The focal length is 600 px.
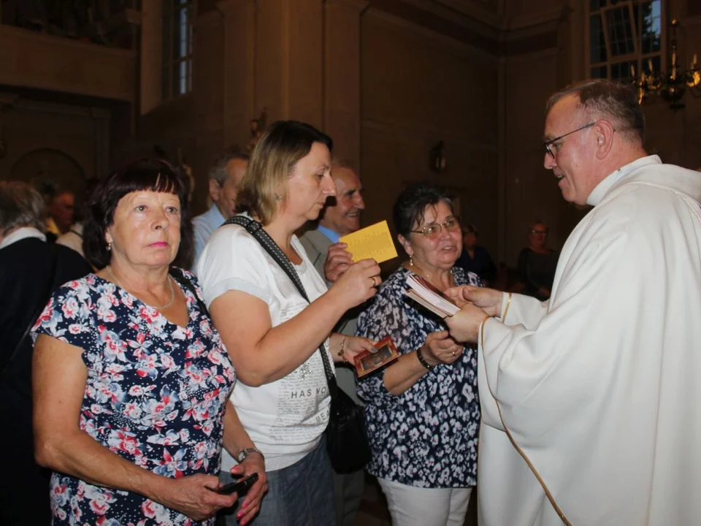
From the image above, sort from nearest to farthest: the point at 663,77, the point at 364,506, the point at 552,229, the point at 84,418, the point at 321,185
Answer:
the point at 84,418, the point at 321,185, the point at 364,506, the point at 663,77, the point at 552,229

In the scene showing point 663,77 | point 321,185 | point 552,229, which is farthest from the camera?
point 552,229

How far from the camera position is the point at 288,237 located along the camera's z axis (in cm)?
240

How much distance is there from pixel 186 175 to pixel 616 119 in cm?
164

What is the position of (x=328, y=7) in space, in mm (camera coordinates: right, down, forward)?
(-344, -4058, 9549)

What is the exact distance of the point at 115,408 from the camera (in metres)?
1.84

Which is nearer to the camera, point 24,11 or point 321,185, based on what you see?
point 321,185

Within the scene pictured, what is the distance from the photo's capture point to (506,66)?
13967mm

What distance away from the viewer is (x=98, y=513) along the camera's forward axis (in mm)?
1860

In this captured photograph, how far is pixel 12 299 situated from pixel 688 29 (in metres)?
11.8

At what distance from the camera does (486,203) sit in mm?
13610

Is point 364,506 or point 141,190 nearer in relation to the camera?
point 141,190

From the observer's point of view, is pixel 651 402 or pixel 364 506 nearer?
pixel 651 402

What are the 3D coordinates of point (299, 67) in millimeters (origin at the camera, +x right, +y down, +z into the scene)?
(-777, -2986, 9171)

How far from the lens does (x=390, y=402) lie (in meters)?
2.78

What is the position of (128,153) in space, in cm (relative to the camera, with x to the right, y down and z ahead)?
(-540, -267, 1445)

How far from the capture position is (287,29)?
29.8ft

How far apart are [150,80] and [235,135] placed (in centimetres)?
520

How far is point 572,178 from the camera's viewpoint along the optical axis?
92.1 inches

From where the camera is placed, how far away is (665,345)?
1932 millimetres

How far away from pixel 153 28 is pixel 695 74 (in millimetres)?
11522

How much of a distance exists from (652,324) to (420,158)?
33.7ft

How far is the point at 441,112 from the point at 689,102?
4.48 m
